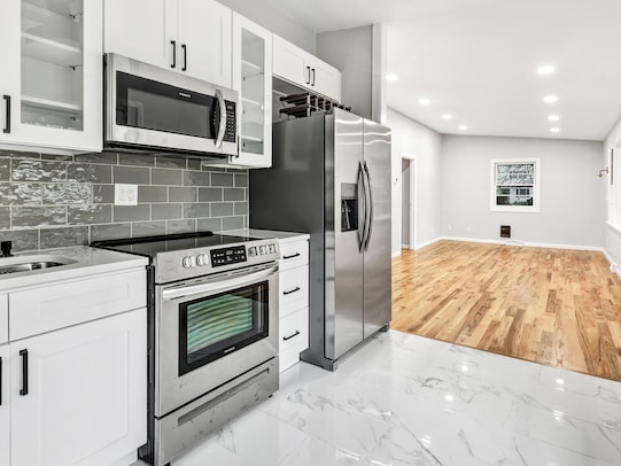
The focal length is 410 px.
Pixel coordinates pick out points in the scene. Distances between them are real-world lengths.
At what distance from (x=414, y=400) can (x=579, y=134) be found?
8116mm

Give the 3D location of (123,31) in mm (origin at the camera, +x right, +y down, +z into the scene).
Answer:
(-851, -917, 1910)

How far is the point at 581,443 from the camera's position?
1908 mm

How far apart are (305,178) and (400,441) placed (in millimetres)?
1636

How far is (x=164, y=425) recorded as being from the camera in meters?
1.75

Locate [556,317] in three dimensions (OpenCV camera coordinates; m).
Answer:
(2.33, 0.80, 3.88)

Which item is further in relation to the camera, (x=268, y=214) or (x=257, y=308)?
(x=268, y=214)

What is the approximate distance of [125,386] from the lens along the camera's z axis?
1670mm

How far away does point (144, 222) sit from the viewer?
239cm

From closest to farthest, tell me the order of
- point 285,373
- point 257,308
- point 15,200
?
1. point 15,200
2. point 257,308
3. point 285,373

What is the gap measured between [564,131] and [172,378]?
8731 mm

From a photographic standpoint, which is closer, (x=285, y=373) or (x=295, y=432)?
(x=295, y=432)

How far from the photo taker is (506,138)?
9.53 metres

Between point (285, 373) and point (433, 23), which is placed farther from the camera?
point (433, 23)

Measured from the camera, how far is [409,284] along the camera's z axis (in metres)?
5.34

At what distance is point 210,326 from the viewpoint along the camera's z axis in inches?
77.3

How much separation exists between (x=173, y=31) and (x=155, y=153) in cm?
63

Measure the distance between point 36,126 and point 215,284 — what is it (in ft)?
3.11

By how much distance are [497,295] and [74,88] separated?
14.9ft

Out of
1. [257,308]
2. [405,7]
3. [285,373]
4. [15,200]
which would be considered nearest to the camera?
[15,200]

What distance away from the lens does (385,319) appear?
3.35 meters

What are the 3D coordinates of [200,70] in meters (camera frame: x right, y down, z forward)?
(-0.60, -0.88, 2.26)

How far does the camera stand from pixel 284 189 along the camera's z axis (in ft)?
9.43
